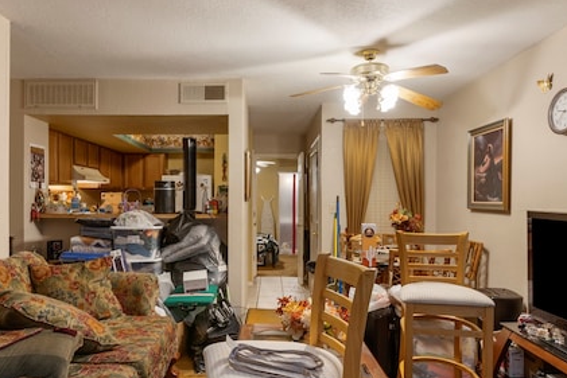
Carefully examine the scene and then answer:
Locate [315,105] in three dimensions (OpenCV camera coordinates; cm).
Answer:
(39, -103, 521)

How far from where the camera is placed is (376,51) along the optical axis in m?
3.30

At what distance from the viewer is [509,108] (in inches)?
144

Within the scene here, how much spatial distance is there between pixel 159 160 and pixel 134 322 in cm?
494

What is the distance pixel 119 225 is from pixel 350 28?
2608mm

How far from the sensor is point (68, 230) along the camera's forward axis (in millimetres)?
4269

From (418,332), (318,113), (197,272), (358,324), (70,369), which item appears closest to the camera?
(358,324)

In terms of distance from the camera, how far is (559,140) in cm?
301

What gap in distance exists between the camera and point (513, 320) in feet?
10.2

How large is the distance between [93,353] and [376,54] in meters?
2.86

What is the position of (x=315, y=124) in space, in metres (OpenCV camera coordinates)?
(0.44, -0.89, 5.82)

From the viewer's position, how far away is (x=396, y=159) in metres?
5.14

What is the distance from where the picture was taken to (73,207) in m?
4.20

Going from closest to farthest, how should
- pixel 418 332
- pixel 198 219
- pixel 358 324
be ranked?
pixel 358 324, pixel 418 332, pixel 198 219

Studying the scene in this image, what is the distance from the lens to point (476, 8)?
8.66ft

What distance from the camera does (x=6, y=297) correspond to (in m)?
1.86

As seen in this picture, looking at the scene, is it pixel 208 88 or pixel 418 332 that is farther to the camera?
pixel 208 88

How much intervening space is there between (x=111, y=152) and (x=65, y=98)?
2.87 meters

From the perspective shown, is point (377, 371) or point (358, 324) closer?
point (358, 324)

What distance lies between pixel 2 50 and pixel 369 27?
8.06 feet

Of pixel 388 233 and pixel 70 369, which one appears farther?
pixel 388 233

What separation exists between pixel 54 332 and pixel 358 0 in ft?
7.86

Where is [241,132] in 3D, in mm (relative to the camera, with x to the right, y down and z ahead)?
(-414, -547, 4055)
